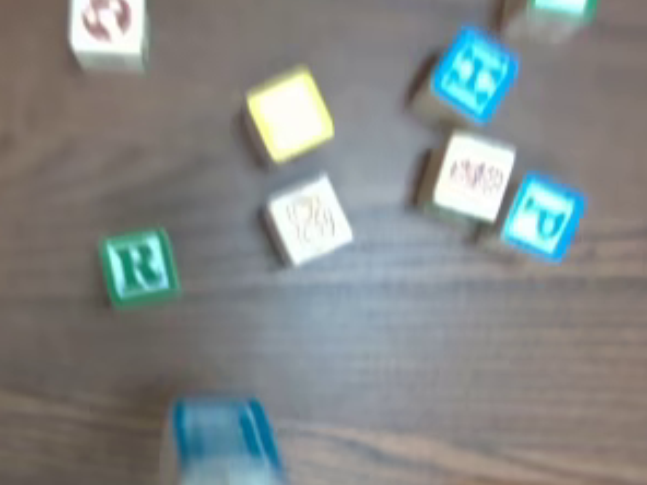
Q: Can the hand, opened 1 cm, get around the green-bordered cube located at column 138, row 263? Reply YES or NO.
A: NO.
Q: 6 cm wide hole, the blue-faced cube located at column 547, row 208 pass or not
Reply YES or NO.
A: YES.
